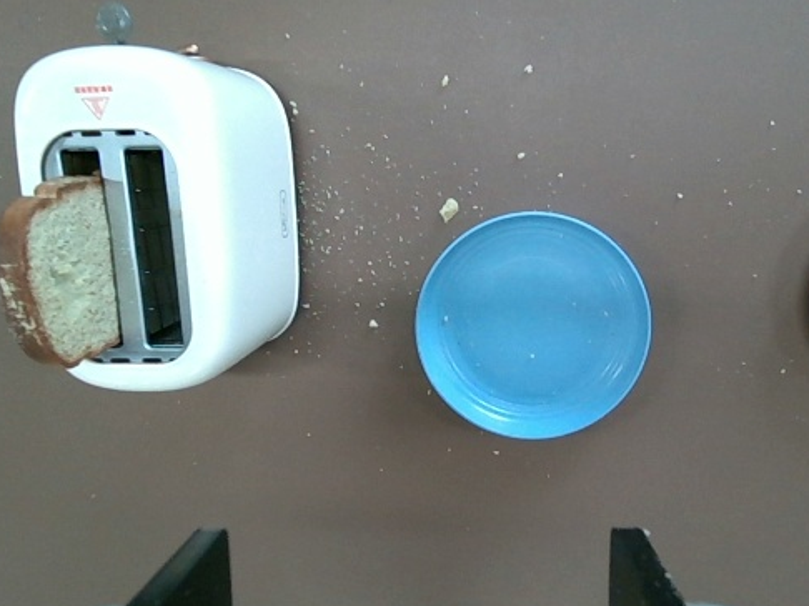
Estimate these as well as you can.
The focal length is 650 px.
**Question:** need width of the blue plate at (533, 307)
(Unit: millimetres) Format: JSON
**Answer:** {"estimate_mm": 197}

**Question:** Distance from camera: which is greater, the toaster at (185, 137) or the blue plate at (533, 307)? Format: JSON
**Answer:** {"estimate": "blue plate"}

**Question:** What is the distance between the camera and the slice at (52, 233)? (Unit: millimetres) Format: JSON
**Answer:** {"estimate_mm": 359}

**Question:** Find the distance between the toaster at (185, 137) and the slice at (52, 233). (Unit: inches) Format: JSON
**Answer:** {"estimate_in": 3.7}

